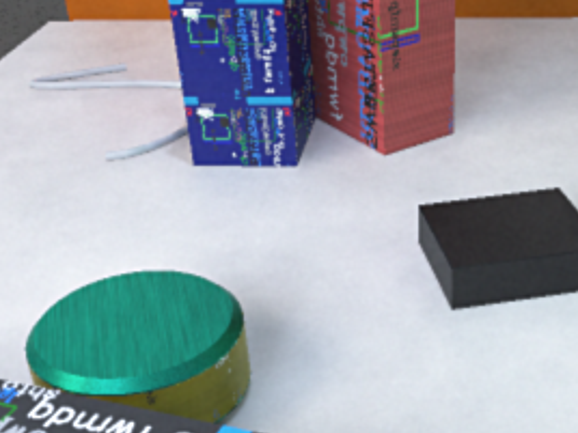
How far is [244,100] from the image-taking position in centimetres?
57.4

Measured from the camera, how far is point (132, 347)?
0.370m

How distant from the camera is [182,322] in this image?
38.3cm

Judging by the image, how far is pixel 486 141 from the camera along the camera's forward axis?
60.2 centimetres
